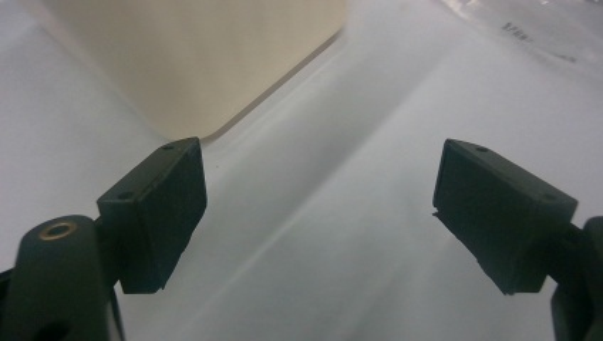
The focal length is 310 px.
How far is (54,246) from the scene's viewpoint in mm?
61

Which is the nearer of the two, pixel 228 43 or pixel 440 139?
pixel 228 43

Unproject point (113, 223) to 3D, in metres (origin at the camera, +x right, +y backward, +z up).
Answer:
(-0.042, -0.068, -0.012)

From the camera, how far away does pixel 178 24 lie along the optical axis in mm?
99

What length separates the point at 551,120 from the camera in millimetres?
142

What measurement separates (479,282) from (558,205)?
0.052 m

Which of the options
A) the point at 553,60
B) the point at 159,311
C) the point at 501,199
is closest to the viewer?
the point at 501,199

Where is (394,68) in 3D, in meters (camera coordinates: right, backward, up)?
(0.051, -0.169, 0.056)

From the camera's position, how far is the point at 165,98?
0.119m

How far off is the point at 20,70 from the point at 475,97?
0.280m

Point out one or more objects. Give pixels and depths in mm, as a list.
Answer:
- cream tray (192, 57): 111 mm

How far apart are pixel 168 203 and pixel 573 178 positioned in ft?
0.501

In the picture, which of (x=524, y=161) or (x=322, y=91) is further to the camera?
(x=322, y=91)

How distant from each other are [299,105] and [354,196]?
0.194 feet

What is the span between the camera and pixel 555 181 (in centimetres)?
12.5

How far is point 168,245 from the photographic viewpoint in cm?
7.9

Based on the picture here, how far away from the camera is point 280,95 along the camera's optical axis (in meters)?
0.166

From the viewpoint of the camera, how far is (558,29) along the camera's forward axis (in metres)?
0.174
